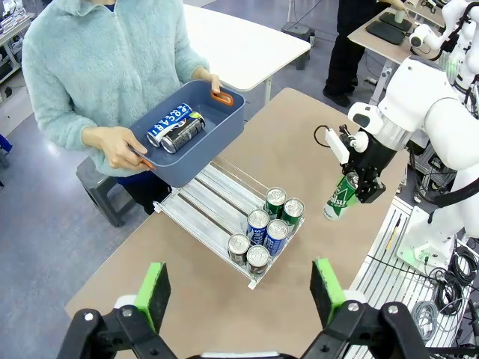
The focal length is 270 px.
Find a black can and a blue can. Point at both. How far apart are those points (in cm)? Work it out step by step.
Black can: at (182, 134), depth ≈ 63.5 cm
Blue can: at (175, 120), depth ≈ 65.9 cm
Difference across the image ≈ 5.0 cm
Depth difference = 65.9 - 63.5 = 2.4 cm
Distance = √(difference across the image² + depth difference²) = √(5.0² + 2.4²) = 5.5 cm
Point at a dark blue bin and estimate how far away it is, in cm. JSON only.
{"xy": [177, 168], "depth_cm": 57.0}
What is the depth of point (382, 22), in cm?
163.0
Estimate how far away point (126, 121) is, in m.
0.68
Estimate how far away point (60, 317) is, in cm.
133.6
